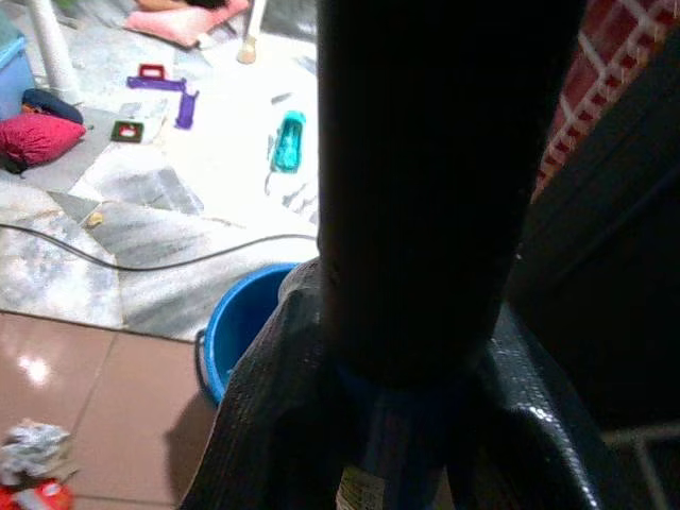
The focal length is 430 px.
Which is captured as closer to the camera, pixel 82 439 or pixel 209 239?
pixel 82 439

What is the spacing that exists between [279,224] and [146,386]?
0.464 meters

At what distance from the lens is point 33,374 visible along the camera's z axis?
30.82 inches

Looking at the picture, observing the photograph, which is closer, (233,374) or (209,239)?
(233,374)

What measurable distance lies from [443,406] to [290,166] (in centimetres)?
113.6

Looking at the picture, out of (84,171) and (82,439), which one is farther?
(84,171)

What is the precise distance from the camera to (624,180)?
20.12 inches

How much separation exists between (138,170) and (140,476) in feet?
2.289

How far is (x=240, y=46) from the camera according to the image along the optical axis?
4.853ft

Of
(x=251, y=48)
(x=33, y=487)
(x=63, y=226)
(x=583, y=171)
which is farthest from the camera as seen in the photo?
(x=251, y=48)

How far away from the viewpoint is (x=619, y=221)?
0.559 meters

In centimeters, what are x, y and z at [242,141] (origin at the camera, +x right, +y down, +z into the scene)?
(-27.4, -30.6, 121.4)

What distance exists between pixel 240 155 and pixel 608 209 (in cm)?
90.5

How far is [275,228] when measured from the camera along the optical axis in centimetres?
105.8

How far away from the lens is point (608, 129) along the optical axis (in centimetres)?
47.1

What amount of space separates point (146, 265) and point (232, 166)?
0.360m

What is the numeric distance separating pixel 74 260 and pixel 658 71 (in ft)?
3.323

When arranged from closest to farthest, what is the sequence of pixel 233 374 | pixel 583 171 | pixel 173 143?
pixel 233 374, pixel 583 171, pixel 173 143

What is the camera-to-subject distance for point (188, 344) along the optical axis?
0.865 meters

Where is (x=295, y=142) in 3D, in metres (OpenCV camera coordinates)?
(-0.122, -0.298, 1.195)

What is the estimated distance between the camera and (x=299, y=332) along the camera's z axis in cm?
6.4

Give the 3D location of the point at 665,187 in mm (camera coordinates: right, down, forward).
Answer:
(384, -74, 505)

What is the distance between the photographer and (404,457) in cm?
6.8
